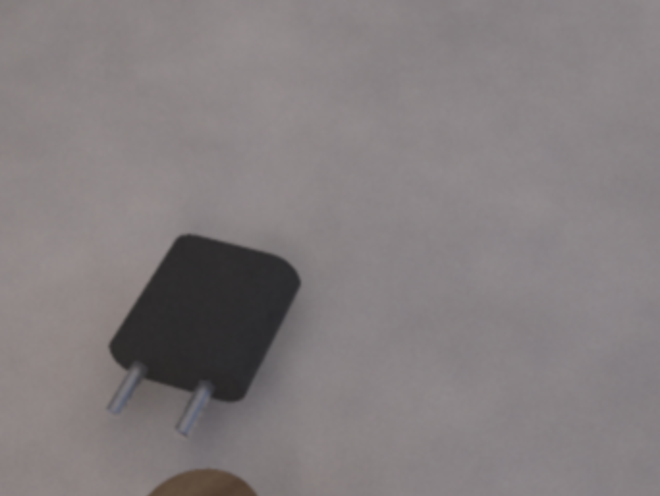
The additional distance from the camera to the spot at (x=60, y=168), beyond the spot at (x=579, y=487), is 8.8 centimeters.
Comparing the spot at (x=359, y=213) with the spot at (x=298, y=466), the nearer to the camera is the spot at (x=298, y=466).
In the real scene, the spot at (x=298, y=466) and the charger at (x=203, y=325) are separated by 4.3 centimeters, point to point.
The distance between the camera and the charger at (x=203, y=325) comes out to 23.6 centimeters.
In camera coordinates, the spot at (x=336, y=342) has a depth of 25.0 centimeters.
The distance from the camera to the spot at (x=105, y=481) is 23.0 centimeters.
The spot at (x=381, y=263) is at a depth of 26.6 centimeters.
